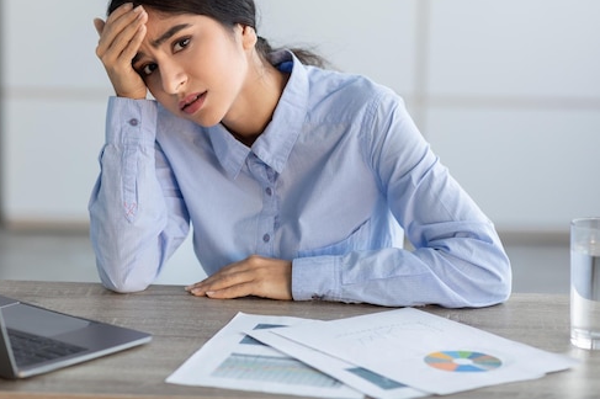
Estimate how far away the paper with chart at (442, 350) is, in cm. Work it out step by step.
Endpoints: (275, 331), (572, 364)
Actual size ≈ 35.9 cm
Apparent size = sqrt((572 - 275)^2 + (364 - 331)^2) = 299 px
Focal length ≈ 2010 px
Depth = focal length * actual size / apparent size = 2010 * 35.9 / 299 = 241.3 cm
